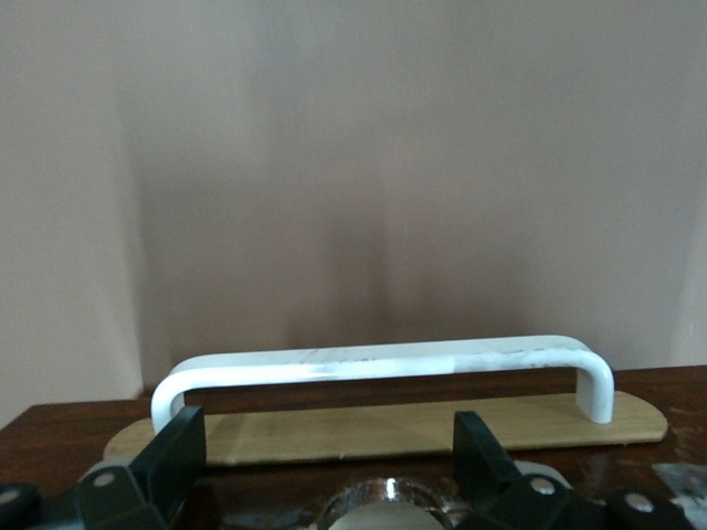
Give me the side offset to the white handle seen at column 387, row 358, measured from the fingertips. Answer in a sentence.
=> Taken left-right from the claw, the white handle seen at column 387, row 358 is located 0.021 m right.
